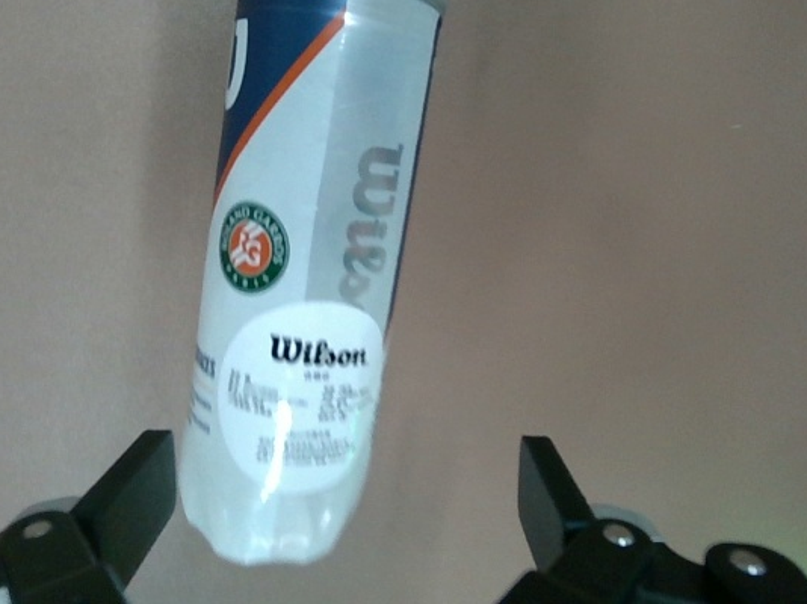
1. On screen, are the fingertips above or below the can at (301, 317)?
In the picture, the fingertips are below the can at (301, 317).
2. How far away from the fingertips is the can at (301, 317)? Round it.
Something like 2 in.
